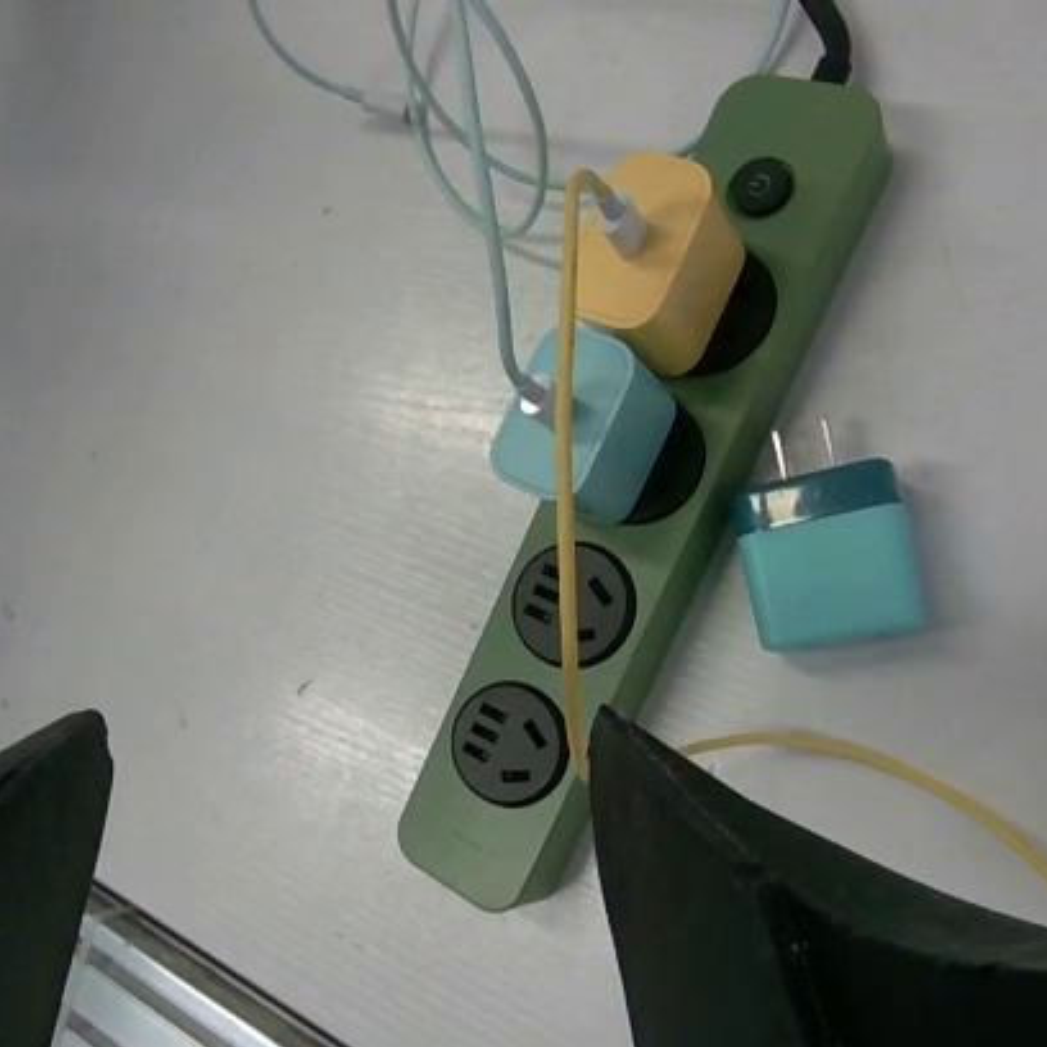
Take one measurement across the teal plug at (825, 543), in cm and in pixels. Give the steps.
Actual span ≈ 4.5 cm
Edges: (814, 472), (842, 641)
Apparent span = √((842 − 814)² + (641 − 472)²) = 171 px
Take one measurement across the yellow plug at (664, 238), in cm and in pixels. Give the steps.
Actual span ≈ 4.3 cm
Edges: (621, 335), (698, 164)
Apparent span = √((698 − 621)² + (335 − 164)²) = 188 px
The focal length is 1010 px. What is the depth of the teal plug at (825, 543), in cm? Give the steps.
Depth = focal length × actual span / apparent span = 1010 × 4.5 / 171 = 26.6 cm
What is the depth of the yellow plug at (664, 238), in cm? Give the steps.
Depth = focal length × actual span / apparent span = 1010 × 4.3 / 188 = 23.1 cm
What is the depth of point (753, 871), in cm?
8.7
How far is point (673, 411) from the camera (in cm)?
27.5
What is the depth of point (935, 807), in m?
0.27
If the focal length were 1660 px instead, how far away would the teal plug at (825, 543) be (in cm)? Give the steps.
Depth = focal length × actual span / apparent span = 1660 × 4.5 / 171 = 43.7 cm
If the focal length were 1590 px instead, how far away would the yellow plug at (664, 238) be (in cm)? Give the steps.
Depth = focal length × actual span / apparent span = 1590 × 4.3 / 188 = 36.4 cm
